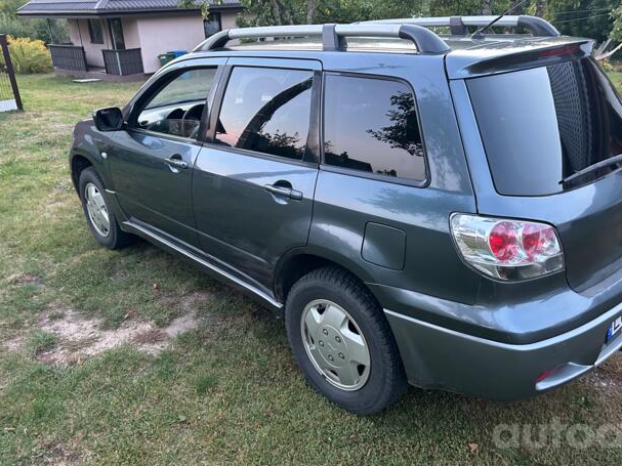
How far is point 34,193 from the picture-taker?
6.68m

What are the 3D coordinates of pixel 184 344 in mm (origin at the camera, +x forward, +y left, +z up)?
(3498, 812, -720)

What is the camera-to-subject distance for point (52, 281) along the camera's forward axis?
176 inches

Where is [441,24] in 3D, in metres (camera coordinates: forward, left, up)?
(3.30, -0.79, 1.27)

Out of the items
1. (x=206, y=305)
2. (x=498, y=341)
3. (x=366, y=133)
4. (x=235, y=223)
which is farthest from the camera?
(x=206, y=305)

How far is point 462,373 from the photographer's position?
225cm

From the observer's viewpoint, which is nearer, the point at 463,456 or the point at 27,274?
the point at 463,456

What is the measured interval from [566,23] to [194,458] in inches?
1234

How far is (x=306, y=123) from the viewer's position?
109 inches

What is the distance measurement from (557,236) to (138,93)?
3132 mm

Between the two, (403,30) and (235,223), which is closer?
(403,30)

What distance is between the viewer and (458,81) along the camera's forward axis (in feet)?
7.09

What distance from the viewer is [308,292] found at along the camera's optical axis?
109 inches

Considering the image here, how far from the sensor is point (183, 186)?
3.52 meters

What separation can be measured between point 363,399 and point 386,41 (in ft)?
6.06

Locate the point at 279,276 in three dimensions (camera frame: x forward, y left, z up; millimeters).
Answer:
(3011, 176, -239)

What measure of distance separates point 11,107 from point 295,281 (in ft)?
40.3

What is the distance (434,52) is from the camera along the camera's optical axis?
228 cm

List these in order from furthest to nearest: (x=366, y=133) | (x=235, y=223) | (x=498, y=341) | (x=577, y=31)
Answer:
(x=577, y=31), (x=235, y=223), (x=366, y=133), (x=498, y=341)

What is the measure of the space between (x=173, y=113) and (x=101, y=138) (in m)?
0.68

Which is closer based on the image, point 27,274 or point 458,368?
point 458,368

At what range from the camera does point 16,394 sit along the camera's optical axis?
3.09 m

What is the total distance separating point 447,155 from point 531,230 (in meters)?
0.43
